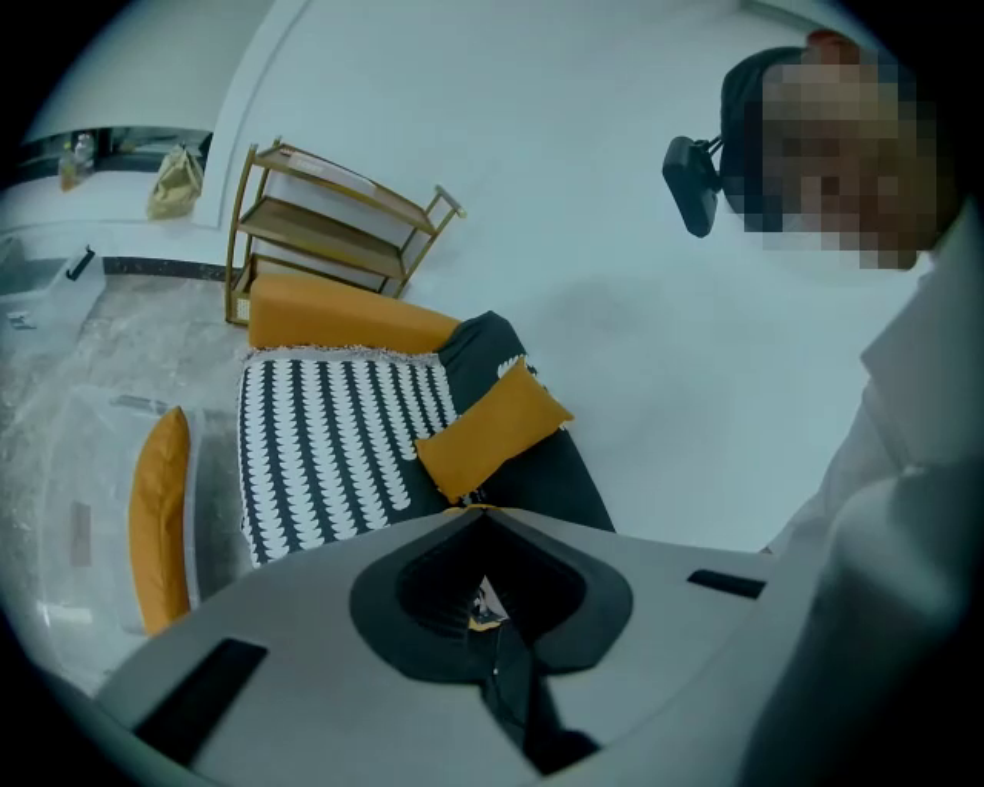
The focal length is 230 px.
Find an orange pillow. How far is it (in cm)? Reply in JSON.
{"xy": [517, 414], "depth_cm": 54.3}
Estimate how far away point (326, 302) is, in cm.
43.6
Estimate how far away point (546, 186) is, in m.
0.681
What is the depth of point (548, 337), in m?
0.720
